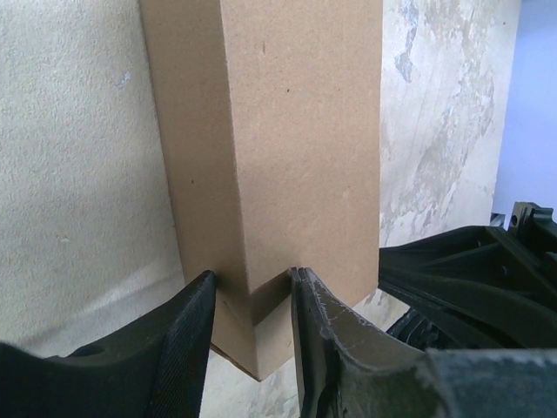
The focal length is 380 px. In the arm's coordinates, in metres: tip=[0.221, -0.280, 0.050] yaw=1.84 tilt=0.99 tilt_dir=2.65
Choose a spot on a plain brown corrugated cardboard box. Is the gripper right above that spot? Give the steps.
Plain brown corrugated cardboard box: pixel (265, 65)
Spot straight below the gripper: (258, 273)
Gap right in the picture: about -0.010 m
Gap up in the picture: about 0.075 m
Picture right, in the arm's axes = (cos(yaw), sin(yaw)) = (cos(1.84), sin(1.84)) = (-0.266, 0.964)
Picture up, in the arm's axes = (-sin(yaw), cos(yaw)) = (-0.964, -0.266)
Move = gap right * picture right + gap up * picture up = -0.010 * (-0.266, 0.964) + 0.075 * (-0.964, -0.266) = (-0.070, -0.030) m
New position = tip + move = (0.221, -0.280) + (-0.070, -0.030) = (0.151, -0.310) m
Length of the move = sqrt((-0.070)^2 + (-0.030)^2) = 0.076 m
Lined up (within 0.02 m)? 0.076 >= 0.02, so no
